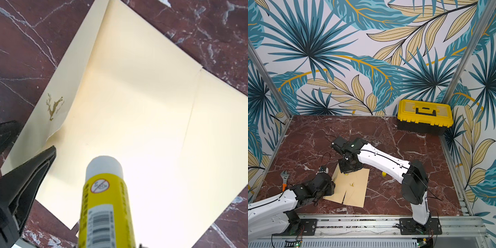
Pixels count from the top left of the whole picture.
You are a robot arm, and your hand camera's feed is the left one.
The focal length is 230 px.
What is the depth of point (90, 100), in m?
0.23
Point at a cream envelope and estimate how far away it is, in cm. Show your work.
Pixel: (155, 112)
Edge pixels: (49, 80), (225, 208)
Span in the image = √((225 − 49)² + (208 − 80)²) = 218 px
Physical span ≈ 21.4 cm
Depth = focal length × physical span ÷ span in the image = 230 × 21.4 ÷ 218 = 22.6 cm
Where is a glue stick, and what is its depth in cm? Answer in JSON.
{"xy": [104, 211], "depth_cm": 9.1}
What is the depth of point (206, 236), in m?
0.24
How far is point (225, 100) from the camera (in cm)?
20.4
